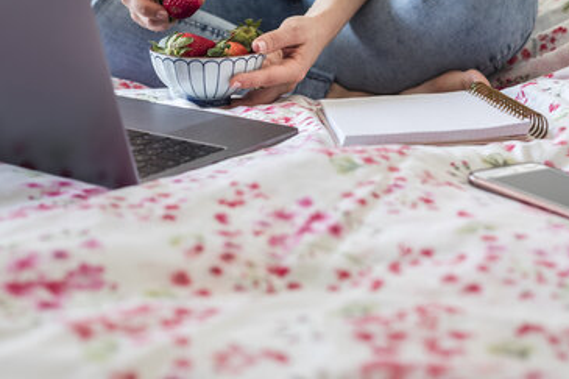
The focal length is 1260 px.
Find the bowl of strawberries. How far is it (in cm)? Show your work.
Location: (206, 63)
Endpoints: (158, 74), (264, 55)
Span in the image = √((264 - 158)² + (74 - 55)²) = 108 px
True span ≈ 10.7 cm
Depth = focal length × true span / span in the image = 1260 × 10.7 / 108 = 124.8 cm
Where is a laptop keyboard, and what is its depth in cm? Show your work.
Location: (164, 152)
Endpoints: (133, 152), (223, 148)
Span in the image = √((223 - 133)² + (152 - 148)²) = 90 px
True span ≈ 7.7 cm
Depth = focal length × true span / span in the image = 1260 × 7.7 / 90 = 107.8 cm
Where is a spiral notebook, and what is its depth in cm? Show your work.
Location: (431, 119)
Endpoints: (323, 119), (544, 117)
Span in the image = √((544 - 323)² + (119 - 117)²) = 221 px
True span ≈ 20.6 cm
Depth = focal length × true span / span in the image = 1260 × 20.6 / 221 = 117.4 cm
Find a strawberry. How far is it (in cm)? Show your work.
Location: (184, 46)
Endpoints: (151, 47), (214, 44)
Span in the image = √((214 - 151)² + (47 - 44)²) = 63 px
True span ≈ 6.2 cm
Depth = focal length × true span / span in the image = 1260 × 6.2 / 63 = 124.0 cm
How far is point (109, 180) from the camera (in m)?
0.981
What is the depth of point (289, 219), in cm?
92.6
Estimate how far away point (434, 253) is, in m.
0.893
